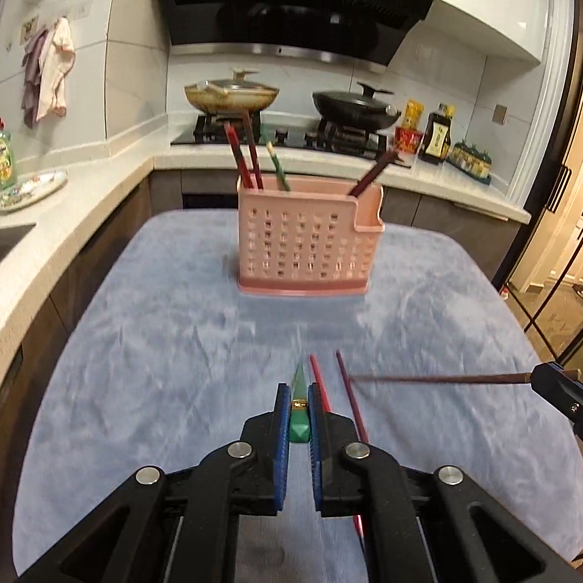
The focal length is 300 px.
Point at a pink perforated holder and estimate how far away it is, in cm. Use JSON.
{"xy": [306, 243], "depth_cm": 35.5}
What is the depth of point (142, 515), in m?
0.051
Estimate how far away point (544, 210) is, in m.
0.865
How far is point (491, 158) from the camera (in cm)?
102.4
